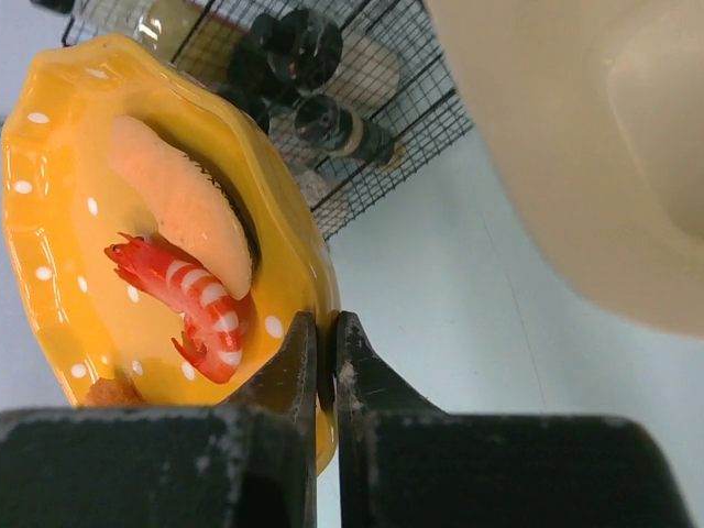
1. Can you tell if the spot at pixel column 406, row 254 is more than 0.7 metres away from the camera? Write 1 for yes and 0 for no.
0
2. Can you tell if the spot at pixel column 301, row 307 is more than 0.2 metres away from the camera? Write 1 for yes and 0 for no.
0
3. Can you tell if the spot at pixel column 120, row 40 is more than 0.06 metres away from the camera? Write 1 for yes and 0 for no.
1
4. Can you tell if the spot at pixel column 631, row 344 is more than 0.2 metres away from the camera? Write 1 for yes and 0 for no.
1
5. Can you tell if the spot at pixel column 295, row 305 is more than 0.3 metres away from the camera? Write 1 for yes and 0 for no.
0
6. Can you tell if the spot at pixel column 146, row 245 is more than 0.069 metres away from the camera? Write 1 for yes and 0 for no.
1
